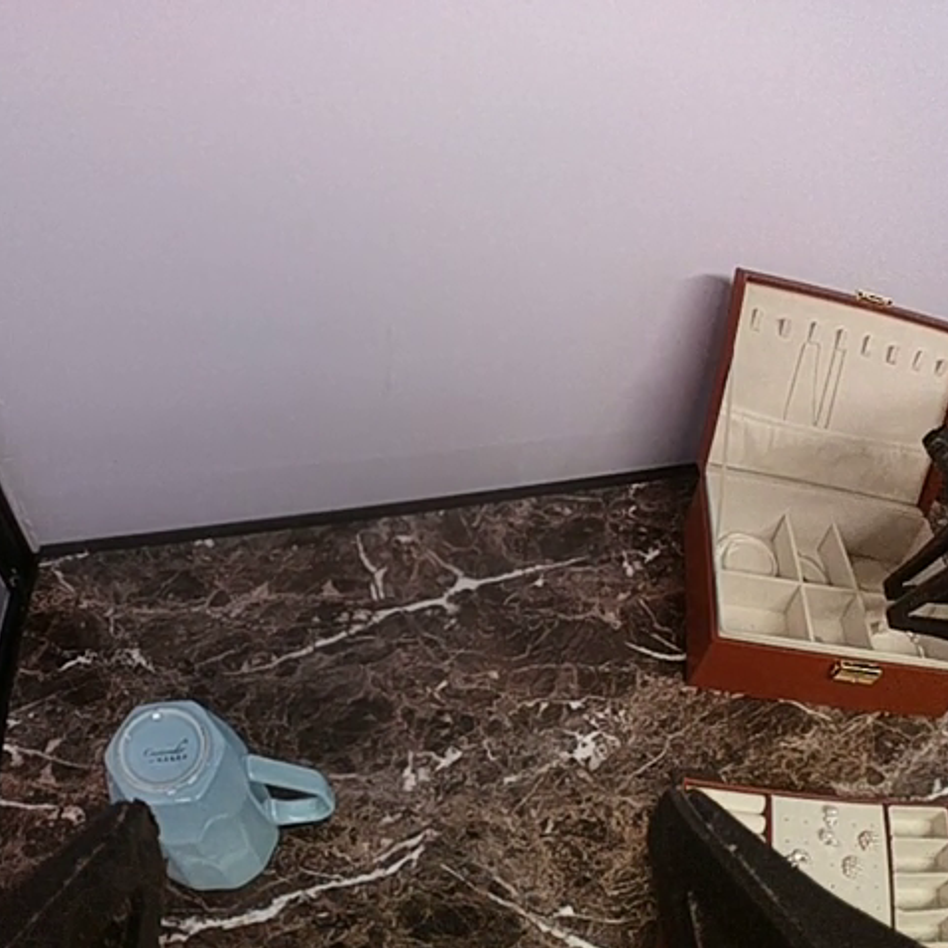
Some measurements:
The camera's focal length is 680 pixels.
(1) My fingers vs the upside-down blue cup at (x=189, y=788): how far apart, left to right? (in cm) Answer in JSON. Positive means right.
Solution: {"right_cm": -9.8}
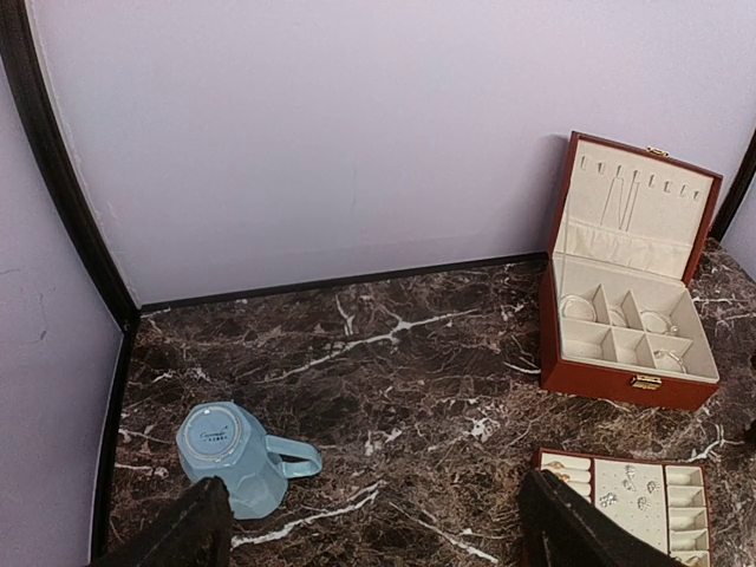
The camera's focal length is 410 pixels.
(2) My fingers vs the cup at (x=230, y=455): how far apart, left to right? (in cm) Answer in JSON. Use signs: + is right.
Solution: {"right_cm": -10.3}
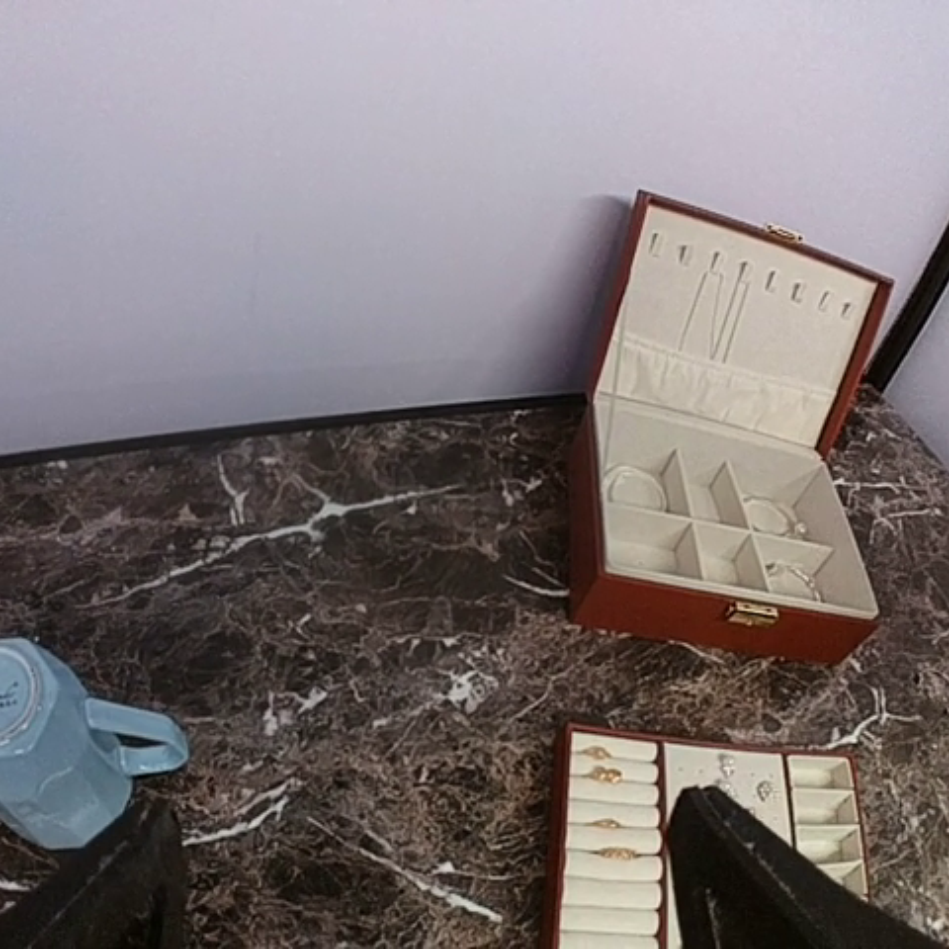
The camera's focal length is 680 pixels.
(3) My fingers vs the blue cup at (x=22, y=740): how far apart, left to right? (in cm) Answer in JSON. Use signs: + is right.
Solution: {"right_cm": -16.2}
